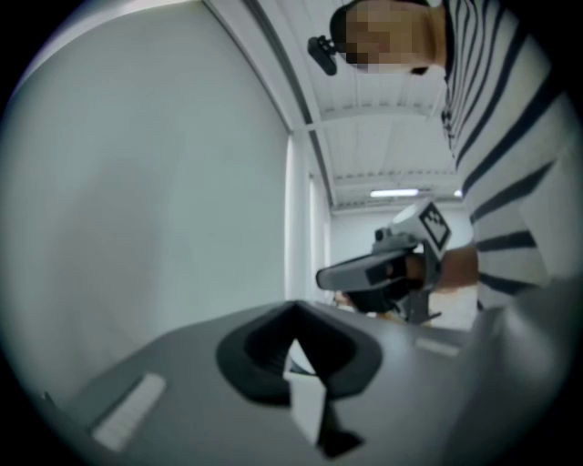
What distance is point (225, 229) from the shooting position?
0.519 m

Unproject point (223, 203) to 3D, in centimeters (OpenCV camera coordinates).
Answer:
(-28.1, -11.4, 51.3)

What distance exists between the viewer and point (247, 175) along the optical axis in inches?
26.37

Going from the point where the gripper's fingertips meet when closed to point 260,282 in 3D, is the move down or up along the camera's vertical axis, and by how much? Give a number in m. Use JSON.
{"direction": "down", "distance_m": 0.236}

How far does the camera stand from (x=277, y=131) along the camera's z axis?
1.051 meters

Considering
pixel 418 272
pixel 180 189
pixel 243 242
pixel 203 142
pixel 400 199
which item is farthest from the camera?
pixel 400 199

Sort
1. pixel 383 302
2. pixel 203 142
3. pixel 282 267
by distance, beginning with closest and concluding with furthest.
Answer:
1. pixel 383 302
2. pixel 203 142
3. pixel 282 267

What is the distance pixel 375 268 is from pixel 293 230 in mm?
988

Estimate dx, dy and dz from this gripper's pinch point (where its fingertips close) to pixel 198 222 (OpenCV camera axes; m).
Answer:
(-0.320, -0.083, 0.288)

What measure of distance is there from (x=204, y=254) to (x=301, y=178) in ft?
3.349

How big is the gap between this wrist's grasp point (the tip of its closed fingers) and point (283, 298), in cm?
101.5

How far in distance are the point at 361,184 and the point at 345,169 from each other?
48.0 centimetres

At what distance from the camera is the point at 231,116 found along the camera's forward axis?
524 mm

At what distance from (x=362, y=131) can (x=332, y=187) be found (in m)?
1.292

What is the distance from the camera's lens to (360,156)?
6.672 ft

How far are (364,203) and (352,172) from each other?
5.270 ft

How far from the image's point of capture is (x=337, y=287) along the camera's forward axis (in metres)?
0.139

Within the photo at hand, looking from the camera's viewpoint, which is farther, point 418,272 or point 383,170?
point 383,170

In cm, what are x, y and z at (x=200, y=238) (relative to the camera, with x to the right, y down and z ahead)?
(-30.7, 2.2, 40.6)

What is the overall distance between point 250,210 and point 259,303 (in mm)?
512

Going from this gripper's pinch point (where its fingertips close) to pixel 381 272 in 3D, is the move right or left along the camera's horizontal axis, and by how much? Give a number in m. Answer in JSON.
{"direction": "right", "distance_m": 0.087}

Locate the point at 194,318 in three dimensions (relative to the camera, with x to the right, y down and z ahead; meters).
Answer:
(-0.314, 0.277, 0.337)

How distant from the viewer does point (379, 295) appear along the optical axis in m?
0.151

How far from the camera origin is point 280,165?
109.6 centimetres

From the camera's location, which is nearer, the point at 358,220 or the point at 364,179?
the point at 364,179

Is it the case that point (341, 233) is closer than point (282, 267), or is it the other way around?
point (282, 267)

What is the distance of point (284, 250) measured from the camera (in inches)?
43.05
